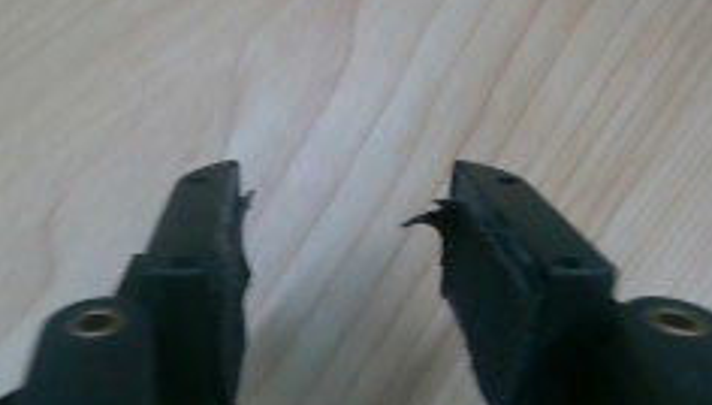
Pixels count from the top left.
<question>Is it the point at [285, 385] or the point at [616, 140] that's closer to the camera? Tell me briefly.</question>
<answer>Going with the point at [285, 385].</answer>
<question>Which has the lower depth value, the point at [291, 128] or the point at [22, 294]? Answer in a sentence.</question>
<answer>The closer one is the point at [22, 294].</answer>
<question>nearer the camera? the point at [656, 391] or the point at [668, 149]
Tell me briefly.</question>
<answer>Should be the point at [656, 391].</answer>
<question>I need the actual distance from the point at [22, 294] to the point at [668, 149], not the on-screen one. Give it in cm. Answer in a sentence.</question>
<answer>They're about 13.3 cm apart.</answer>
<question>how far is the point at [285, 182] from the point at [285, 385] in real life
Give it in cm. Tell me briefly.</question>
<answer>4.1 cm or so.</answer>
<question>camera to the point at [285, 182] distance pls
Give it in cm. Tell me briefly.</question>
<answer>About 13.3 cm from the camera.</answer>
